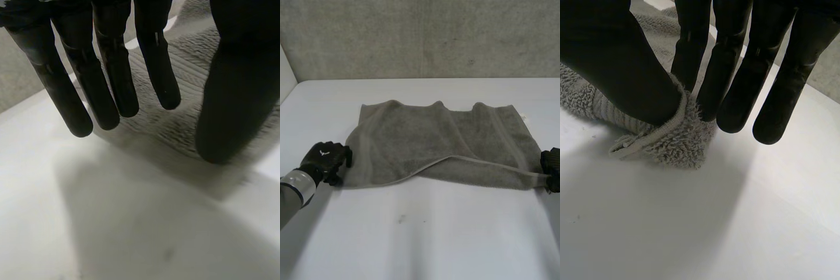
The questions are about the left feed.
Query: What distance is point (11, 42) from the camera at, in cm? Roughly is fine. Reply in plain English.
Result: Seen from the camera, point (11, 42) lies at a depth of 54 centimeters.
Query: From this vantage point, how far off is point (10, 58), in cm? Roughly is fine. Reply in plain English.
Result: The distance between the lens and point (10, 58) is 55 centimeters.
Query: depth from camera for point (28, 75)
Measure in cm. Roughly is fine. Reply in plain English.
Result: Looking through the camera, point (28, 75) is about 58 centimeters away.
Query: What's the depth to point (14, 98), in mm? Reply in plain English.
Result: Point (14, 98) is at a depth of 576 millimeters.
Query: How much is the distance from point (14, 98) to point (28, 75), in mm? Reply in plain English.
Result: The direct distance between point (14, 98) and point (28, 75) works out to 65 millimeters.
